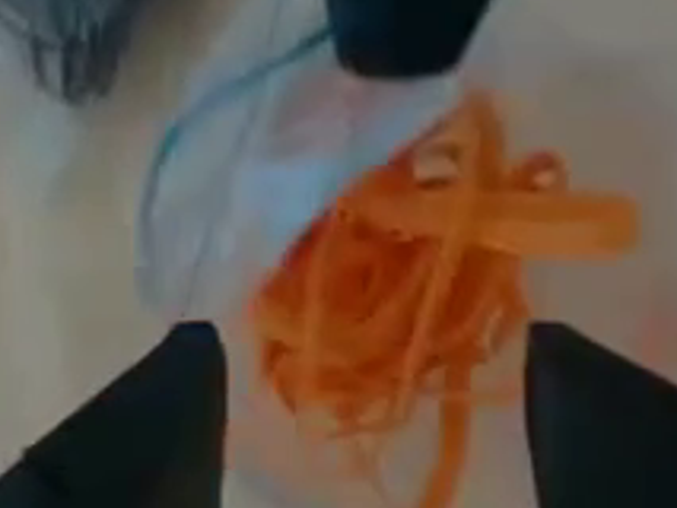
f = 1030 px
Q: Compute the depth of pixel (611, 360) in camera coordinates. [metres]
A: 0.097
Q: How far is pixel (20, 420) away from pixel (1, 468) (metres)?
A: 0.017
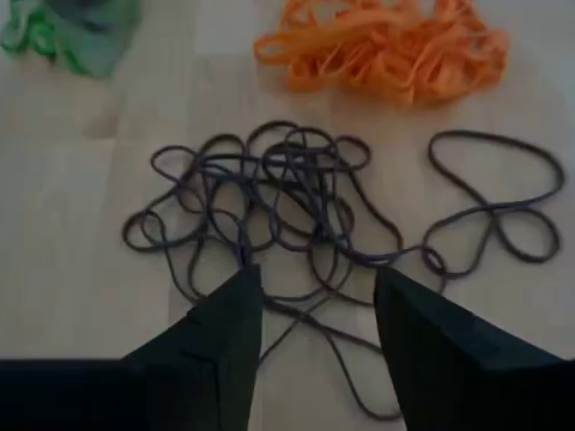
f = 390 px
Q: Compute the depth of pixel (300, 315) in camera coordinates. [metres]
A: 0.170
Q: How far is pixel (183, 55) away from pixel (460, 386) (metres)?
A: 0.261
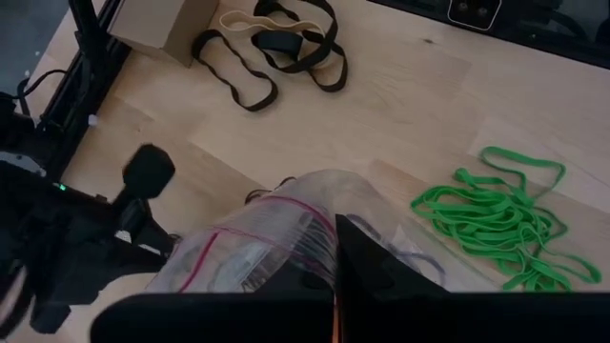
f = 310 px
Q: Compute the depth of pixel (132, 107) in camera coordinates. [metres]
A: 0.439
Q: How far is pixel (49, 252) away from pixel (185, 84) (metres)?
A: 0.262
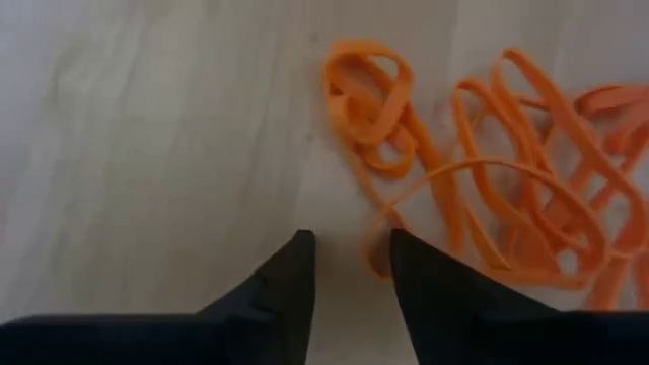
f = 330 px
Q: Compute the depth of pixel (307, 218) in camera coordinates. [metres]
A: 0.107
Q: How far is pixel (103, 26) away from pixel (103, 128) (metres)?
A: 0.035
